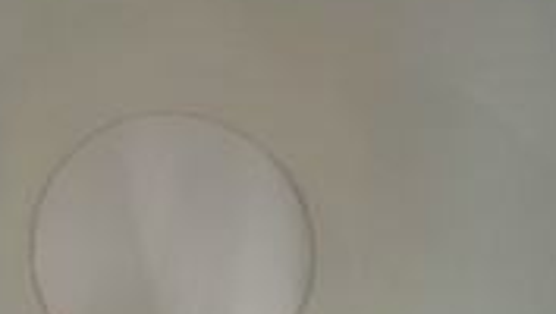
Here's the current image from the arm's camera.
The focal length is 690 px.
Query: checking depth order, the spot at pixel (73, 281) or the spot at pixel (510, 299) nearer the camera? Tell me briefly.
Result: It's the spot at pixel (510, 299).
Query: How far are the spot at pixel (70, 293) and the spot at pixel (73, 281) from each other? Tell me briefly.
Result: It comes to 2 mm.
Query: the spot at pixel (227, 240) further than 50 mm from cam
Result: Yep.
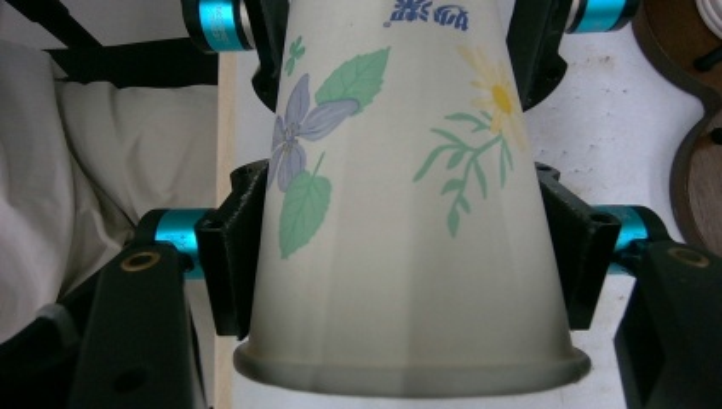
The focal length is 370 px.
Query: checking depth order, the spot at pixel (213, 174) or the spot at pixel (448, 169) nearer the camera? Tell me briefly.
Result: It's the spot at pixel (448, 169).
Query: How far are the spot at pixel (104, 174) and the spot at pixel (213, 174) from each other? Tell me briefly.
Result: It comes to 111 mm.
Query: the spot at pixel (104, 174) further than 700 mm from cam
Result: Nope.
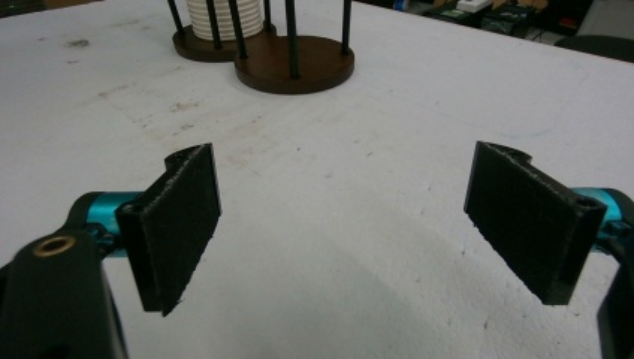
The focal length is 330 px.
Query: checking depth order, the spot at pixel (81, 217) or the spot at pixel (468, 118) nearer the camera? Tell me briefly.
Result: It's the spot at pixel (81, 217).
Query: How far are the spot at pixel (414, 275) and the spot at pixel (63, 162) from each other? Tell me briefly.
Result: It comes to 213 mm.
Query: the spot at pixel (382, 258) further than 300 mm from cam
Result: Nope.
